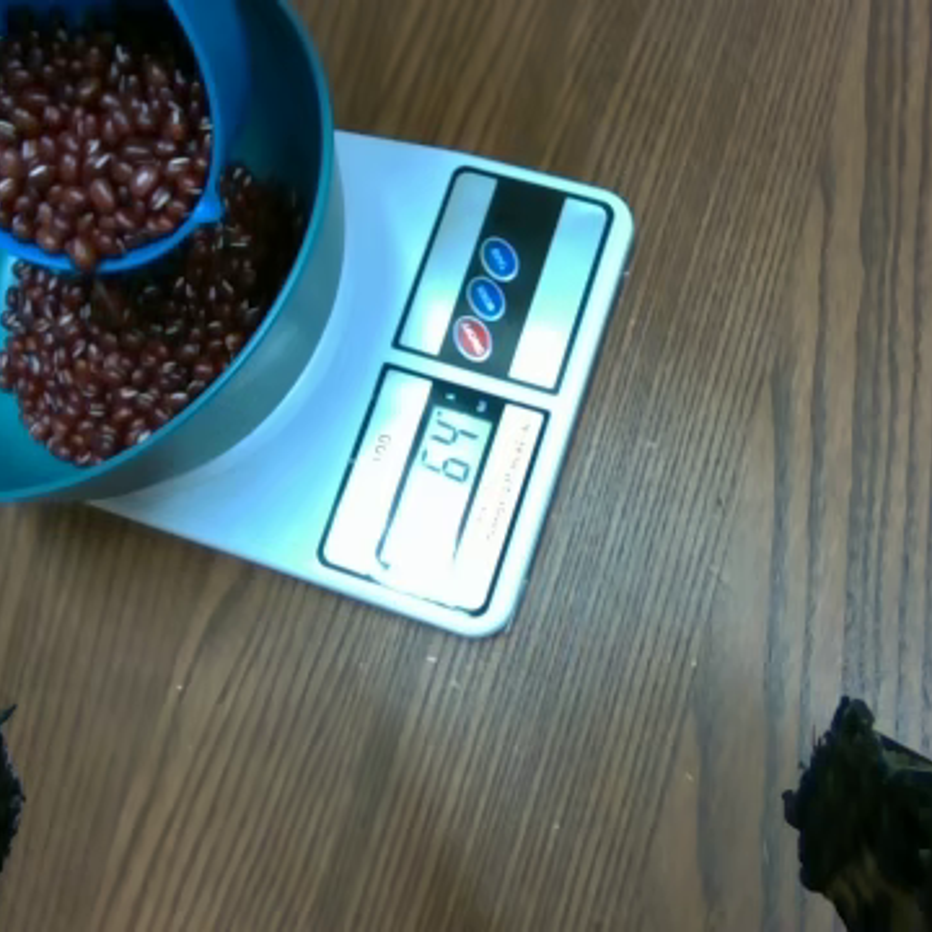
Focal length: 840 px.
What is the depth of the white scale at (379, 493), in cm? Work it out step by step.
Real span ≈ 15.1 cm
Edges: (299, 577), (442, 150)
Apparent span = sqrt((442 - 299)^2 + (577 - 150)^2) = 450 px
Distance = focal length * real span / apparent span = 840 * 15.1 / 450 = 28.2 cm
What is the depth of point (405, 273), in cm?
27.8
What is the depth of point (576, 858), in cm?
24.6
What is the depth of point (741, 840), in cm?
23.8
